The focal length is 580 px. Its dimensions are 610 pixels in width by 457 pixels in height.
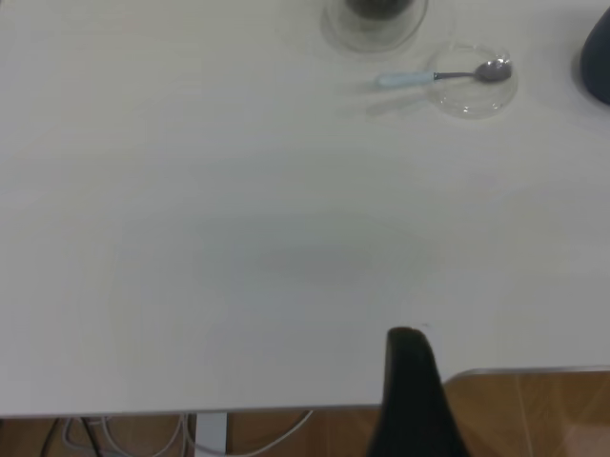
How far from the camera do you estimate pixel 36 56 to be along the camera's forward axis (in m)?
0.591

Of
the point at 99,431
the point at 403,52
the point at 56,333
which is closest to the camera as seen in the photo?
the point at 56,333

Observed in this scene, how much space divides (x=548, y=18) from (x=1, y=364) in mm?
607

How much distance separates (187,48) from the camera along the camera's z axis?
0.596 metres

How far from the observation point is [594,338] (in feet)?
1.546

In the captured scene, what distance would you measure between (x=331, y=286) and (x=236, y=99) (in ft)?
0.698

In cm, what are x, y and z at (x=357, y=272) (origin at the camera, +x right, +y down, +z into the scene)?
(3.9, 3.2, 49.5)

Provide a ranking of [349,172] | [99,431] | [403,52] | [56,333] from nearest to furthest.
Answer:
1. [56,333]
2. [349,172]
3. [403,52]
4. [99,431]

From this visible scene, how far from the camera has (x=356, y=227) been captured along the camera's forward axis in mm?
513

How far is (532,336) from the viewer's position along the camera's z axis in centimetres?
47.2

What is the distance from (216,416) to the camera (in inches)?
52.93

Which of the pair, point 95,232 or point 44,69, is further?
point 44,69

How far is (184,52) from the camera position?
1.948 ft

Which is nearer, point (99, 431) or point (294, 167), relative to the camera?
point (294, 167)

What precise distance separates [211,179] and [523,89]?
1.032 feet

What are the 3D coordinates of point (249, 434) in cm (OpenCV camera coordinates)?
(-14.0, 45.1, 132.4)

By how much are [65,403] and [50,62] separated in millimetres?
339

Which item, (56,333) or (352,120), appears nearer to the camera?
(56,333)

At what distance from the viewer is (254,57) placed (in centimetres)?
59.2

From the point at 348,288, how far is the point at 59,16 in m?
0.419

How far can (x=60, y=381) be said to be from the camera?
1.501 feet

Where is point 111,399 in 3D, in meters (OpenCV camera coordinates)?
(-0.153, 0.126, 0.452)

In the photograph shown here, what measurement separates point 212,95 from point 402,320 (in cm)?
28.5
